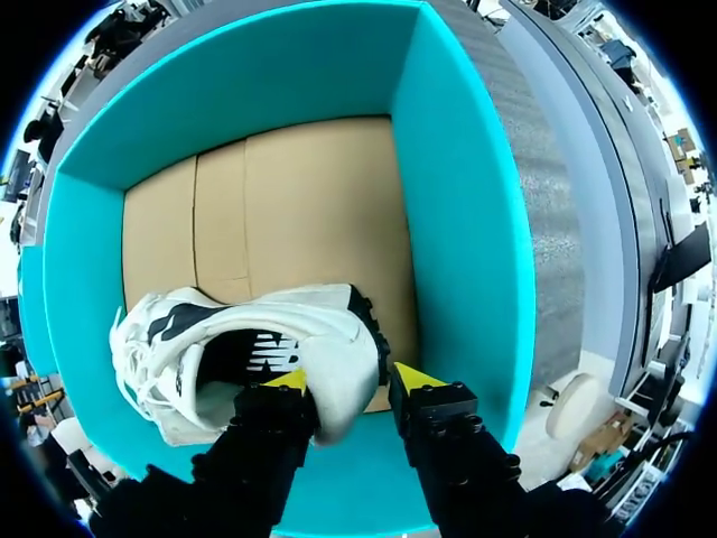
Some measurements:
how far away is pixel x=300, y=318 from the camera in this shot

0.111 m.

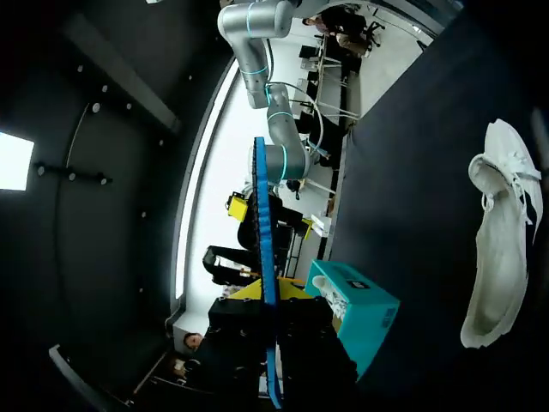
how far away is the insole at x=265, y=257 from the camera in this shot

0.086 m.

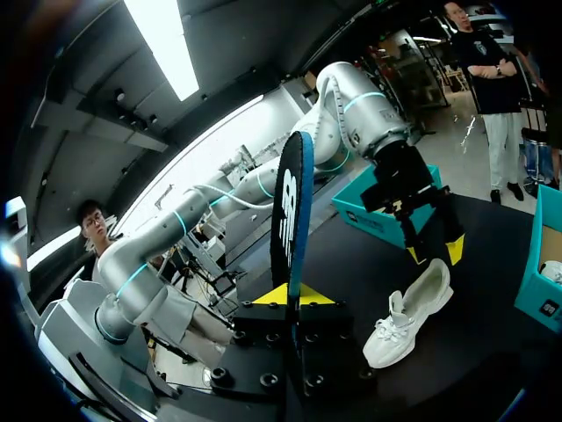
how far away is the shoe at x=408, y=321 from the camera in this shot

0.264 m.

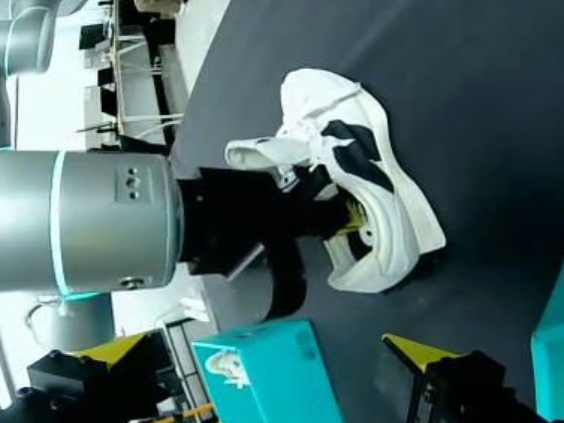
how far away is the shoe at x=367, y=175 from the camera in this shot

0.289 m.

